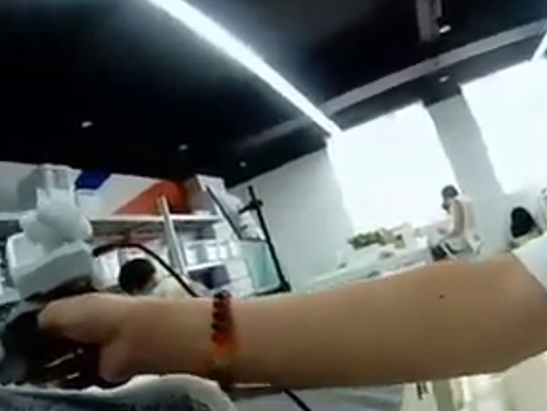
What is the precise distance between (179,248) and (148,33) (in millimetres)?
2101

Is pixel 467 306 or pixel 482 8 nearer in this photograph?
pixel 467 306

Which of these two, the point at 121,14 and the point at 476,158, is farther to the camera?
the point at 476,158

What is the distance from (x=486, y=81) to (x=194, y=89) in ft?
14.795

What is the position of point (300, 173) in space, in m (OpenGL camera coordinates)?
(0.432, 0.509, -6.489)

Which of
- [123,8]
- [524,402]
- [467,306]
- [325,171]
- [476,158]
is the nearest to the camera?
[467,306]

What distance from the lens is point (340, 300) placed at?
0.714 ft

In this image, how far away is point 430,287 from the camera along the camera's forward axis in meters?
0.207

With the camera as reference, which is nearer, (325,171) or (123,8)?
(123,8)

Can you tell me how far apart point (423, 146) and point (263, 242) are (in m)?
4.281

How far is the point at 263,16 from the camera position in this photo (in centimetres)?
315.5

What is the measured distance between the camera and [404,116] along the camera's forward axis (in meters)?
6.000

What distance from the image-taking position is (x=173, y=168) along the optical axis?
512.5 centimetres

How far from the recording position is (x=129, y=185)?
4598 mm

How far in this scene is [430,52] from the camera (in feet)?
15.477

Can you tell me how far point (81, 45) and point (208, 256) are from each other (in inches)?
106.34

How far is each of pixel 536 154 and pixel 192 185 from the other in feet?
16.794

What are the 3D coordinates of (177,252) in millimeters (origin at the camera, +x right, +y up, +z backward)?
(-914, -445, -3784)

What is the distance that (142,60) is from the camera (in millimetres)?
2957

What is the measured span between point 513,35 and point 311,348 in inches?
230.12

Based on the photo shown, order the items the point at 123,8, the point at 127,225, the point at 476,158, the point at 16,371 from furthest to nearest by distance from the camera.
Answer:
the point at 476,158 > the point at 127,225 > the point at 123,8 > the point at 16,371

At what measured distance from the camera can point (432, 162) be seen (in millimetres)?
5786

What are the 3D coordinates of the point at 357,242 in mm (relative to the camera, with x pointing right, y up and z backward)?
(885, -378, -4169)
